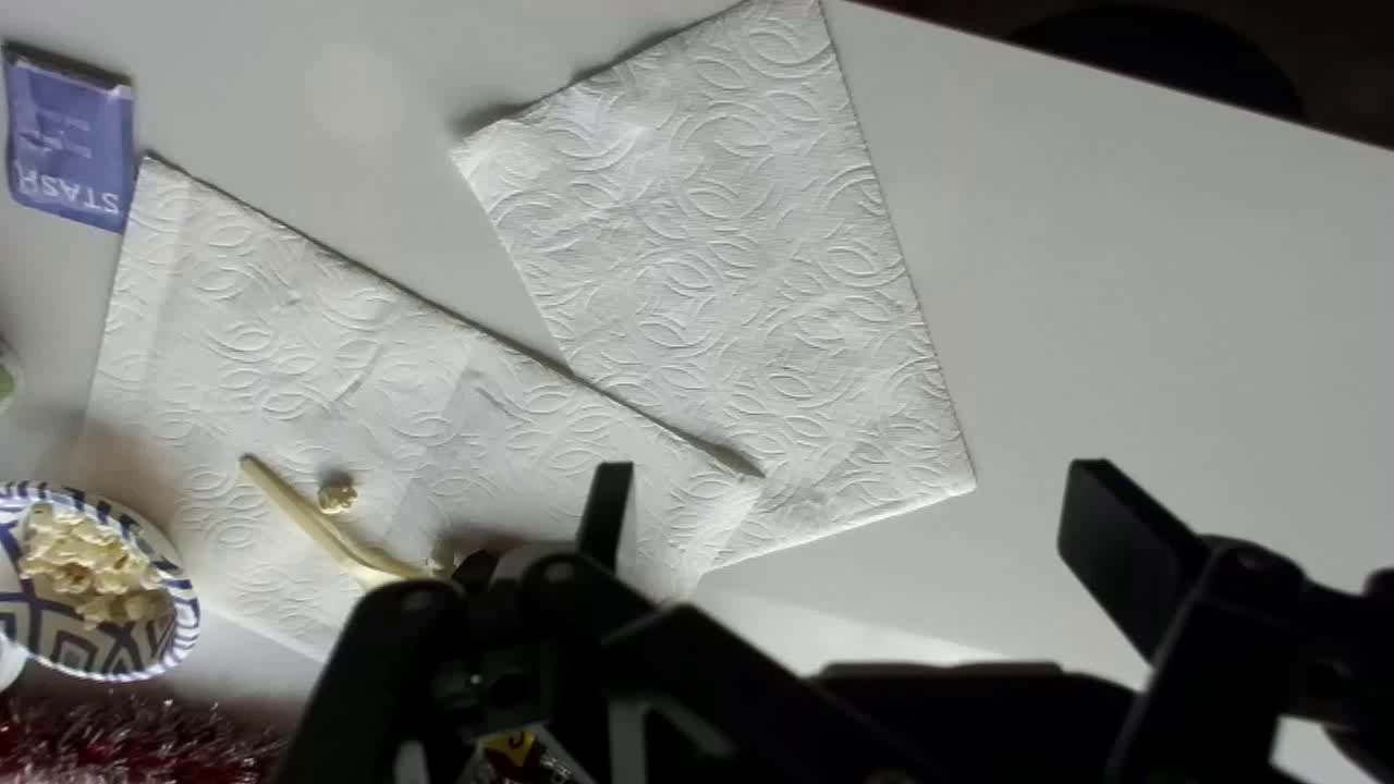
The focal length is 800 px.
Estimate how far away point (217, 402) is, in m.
0.461
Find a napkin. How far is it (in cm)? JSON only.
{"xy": [675, 186], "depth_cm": 39.1}
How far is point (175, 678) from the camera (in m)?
0.565
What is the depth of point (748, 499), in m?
0.470
